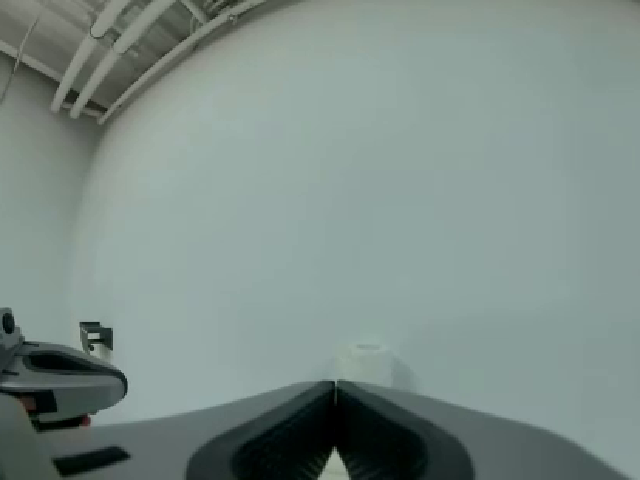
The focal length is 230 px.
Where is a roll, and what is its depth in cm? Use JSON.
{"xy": [367, 360], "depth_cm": 37.6}
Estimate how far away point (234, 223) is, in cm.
53.0
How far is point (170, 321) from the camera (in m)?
0.58
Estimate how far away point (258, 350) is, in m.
0.46
